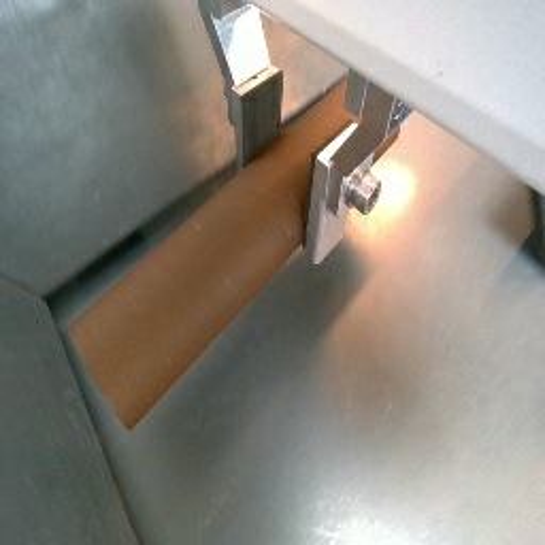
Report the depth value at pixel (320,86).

22.5 cm

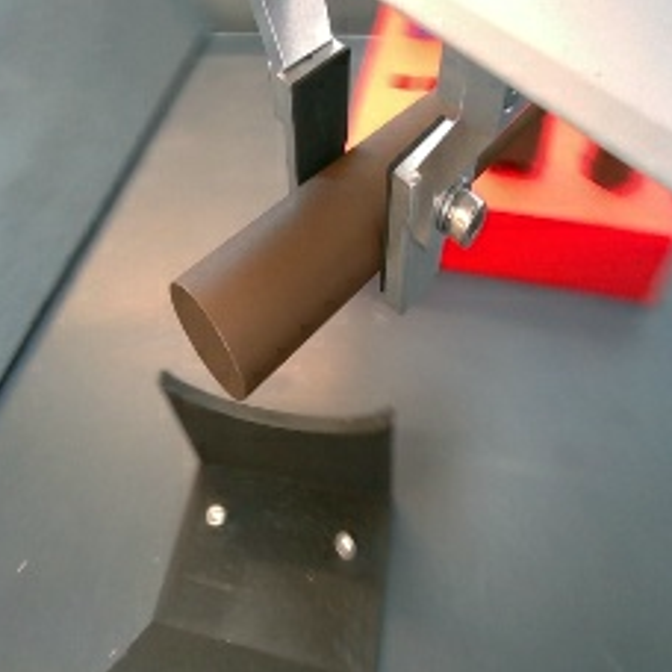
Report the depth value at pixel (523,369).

30.5 cm

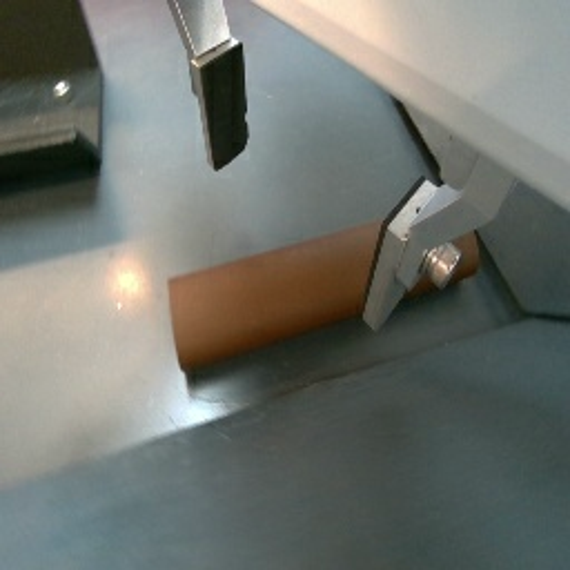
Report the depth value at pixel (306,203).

21.0 cm

